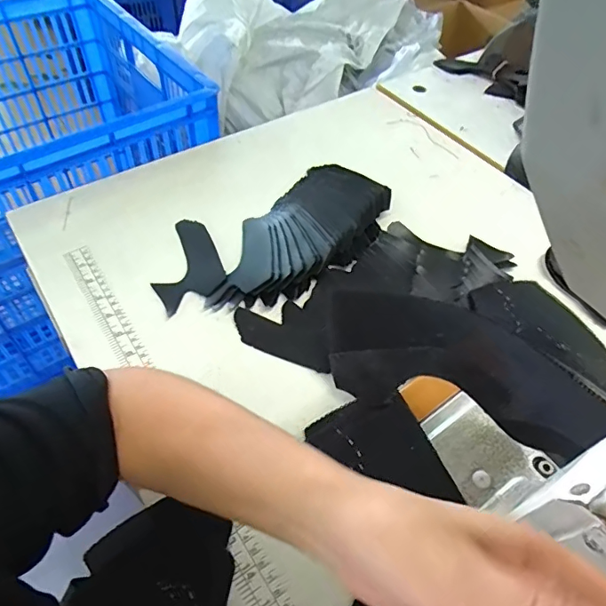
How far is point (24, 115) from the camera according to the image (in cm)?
102.7

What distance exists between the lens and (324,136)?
73.8cm

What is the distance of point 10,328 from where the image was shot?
71.3cm

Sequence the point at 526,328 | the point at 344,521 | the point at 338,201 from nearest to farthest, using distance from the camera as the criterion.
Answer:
the point at 344,521 → the point at 526,328 → the point at 338,201

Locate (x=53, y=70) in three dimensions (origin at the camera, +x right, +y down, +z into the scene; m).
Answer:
(-0.478, -0.446, 0.934)

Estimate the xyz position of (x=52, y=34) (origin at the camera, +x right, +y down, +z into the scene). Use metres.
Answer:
(-0.452, -0.487, 0.880)

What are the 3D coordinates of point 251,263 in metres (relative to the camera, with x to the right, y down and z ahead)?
(-0.051, -0.039, 0.490)

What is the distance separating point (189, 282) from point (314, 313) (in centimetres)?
12.8

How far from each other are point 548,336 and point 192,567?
330 mm

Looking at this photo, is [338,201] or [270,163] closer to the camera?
[338,201]

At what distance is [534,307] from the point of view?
45.3 centimetres

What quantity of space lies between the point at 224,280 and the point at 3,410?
24.3 cm

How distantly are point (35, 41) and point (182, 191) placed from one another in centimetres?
49.3

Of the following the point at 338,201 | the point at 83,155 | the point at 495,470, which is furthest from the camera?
the point at 83,155

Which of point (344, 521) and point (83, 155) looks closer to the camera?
point (344, 521)

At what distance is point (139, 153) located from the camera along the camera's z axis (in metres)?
0.644

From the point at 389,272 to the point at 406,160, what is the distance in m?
0.223

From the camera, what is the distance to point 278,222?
20.50 inches

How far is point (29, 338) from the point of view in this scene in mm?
740

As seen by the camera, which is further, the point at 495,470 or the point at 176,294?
the point at 176,294

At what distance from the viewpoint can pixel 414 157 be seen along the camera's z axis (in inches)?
24.49

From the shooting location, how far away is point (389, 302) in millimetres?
373
